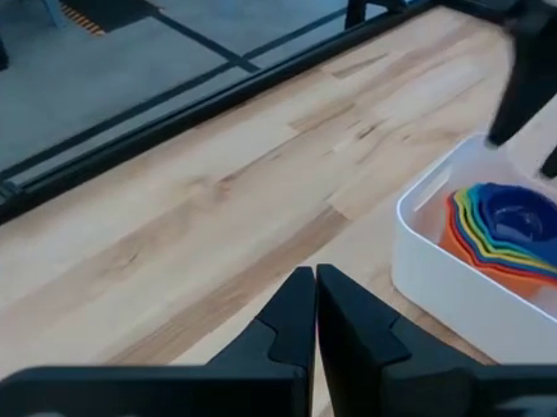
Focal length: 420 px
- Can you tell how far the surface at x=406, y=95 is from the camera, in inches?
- In this image, the depth of the surface at x=406, y=95 is roughly 21.7 in.
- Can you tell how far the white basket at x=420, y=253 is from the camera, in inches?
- In this image, the depth of the white basket at x=420, y=253 is roughly 11.2 in.
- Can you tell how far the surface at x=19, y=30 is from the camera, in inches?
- In this image, the depth of the surface at x=19, y=30 is roughly 101.7 in.
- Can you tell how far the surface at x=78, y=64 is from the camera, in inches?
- In this image, the depth of the surface at x=78, y=64 is roughly 88.5 in.
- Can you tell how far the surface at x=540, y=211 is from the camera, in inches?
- In this image, the depth of the surface at x=540, y=211 is roughly 11.8 in.
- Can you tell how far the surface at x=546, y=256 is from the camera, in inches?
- In this image, the depth of the surface at x=546, y=256 is roughly 10.9 in.
